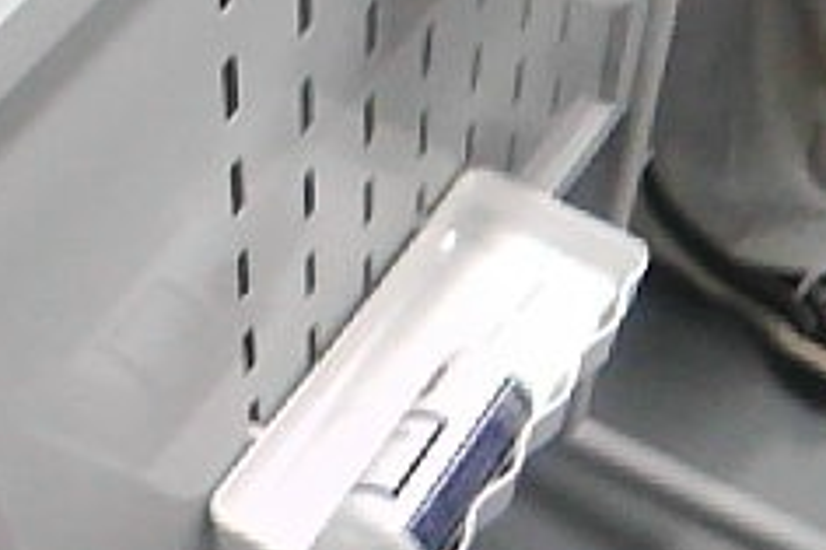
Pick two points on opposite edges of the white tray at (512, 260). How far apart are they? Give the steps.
Actual size: about 8.9 cm
Edges: (339, 335), (524, 462)
Apparent size = sqrt((524 - 339)^2 + (462 - 335)^2) = 224 px
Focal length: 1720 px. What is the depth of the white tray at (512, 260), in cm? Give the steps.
Distance = focal length * actual size / apparent size = 1720 * 8.9 / 224 = 68.3 cm
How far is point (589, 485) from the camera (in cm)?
122.5
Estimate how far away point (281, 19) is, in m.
0.505
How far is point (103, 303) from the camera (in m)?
0.489
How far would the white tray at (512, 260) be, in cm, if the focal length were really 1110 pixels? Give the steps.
Distance = focal length * actual size / apparent size = 1110 * 8.9 / 224 = 44.1 cm
